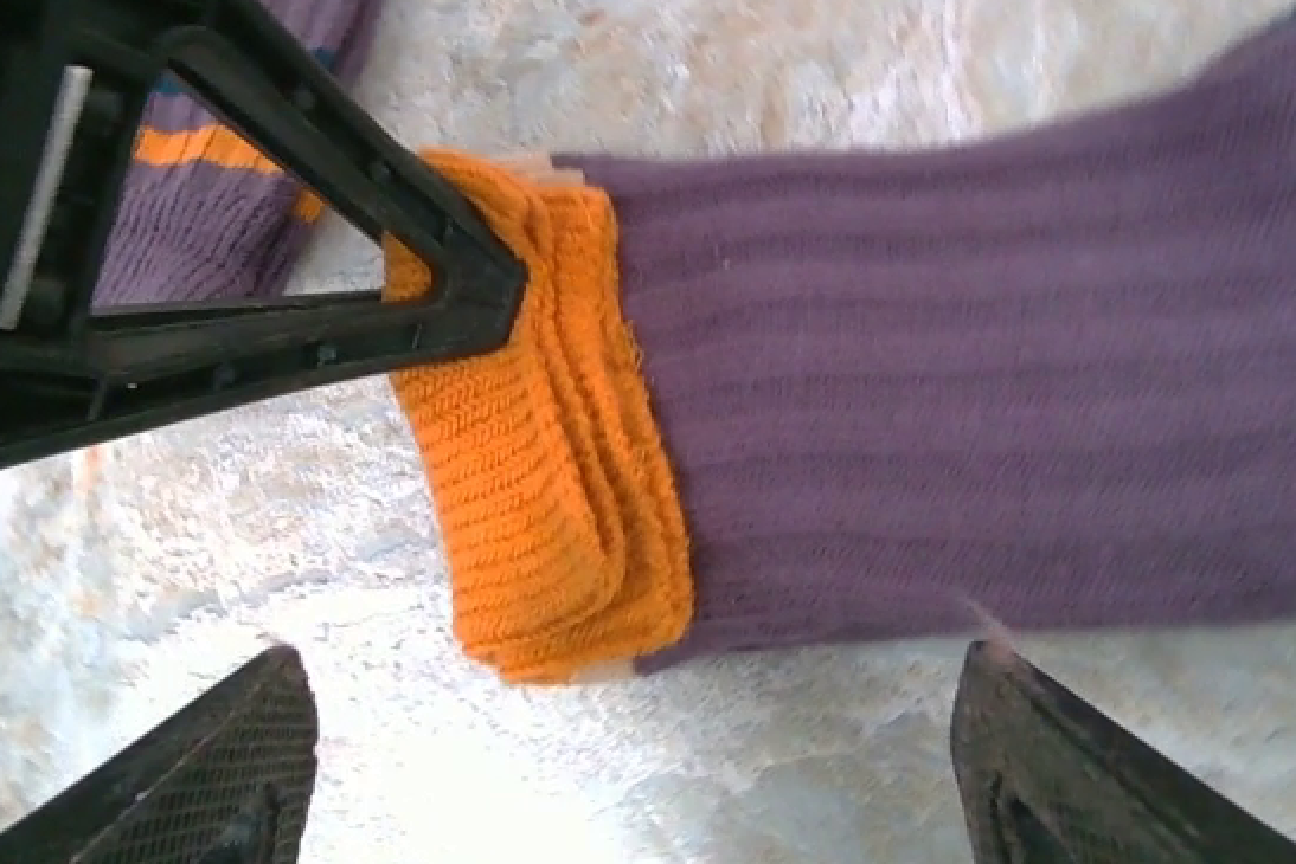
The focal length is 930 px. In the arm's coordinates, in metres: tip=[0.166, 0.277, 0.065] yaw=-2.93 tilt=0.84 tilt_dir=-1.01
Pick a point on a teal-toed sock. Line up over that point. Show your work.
Teal-toed sock: pixel (984, 429)
Where the gripper would land: (765, 685)
Gap right in the image ≈ 0.036 m
Gap up in the image ≈ 0.036 m
Image right, in the arm's axes = (cos(yaw), sin(yaw)) = (cos(-2.93), sin(-2.93)) = (-0.978, -0.210)
Image up, in the arm's axes = (-sin(yaw), cos(yaw)) = (0.210, -0.978)
Move = gap right × image right + gap up × image up = 0.036 × (-0.978, -0.210) + 0.036 × (0.210, -0.978) = (-0.028, -0.043) m
New position = tip + move = (0.166, 0.277) + (-0.028, -0.043) = (0.138, 0.234) m
Distance to move = √((-0.028)² + (-0.043)²) = 0.051 m
Lined up already (within 0.02 m)? 0.051 ≥ 0.02, so no
